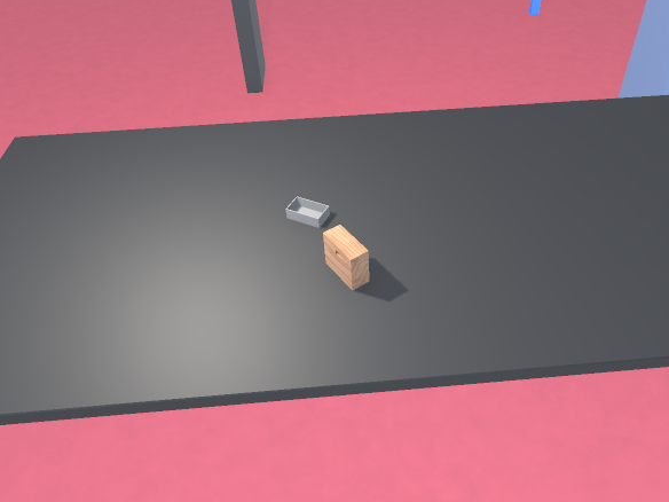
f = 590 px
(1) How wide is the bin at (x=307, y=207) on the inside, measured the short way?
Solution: 4 centimeters
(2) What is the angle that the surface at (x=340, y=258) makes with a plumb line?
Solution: 3°
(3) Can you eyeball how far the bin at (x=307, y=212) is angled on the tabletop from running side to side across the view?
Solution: 28°
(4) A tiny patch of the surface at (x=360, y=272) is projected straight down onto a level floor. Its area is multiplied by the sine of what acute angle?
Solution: 0°
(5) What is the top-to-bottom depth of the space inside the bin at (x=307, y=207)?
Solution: 2 centimeters
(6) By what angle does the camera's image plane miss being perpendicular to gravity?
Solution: 46°
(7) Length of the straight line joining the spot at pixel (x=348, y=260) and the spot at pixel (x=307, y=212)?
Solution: 25 centimeters
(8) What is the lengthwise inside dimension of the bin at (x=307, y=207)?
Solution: 7 centimeters
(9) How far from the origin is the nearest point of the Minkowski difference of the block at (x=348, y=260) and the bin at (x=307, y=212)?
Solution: 9 centimeters
